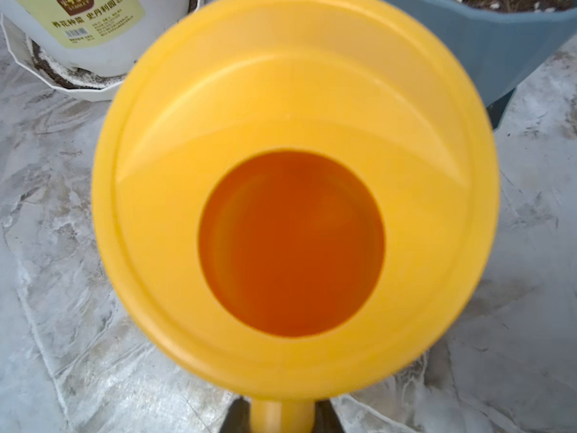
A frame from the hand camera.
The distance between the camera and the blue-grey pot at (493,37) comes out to 13.2 cm.
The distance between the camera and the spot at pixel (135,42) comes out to 24.3 cm.
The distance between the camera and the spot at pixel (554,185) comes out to 23.9 cm.
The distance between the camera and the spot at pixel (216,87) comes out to 7.0 cm.
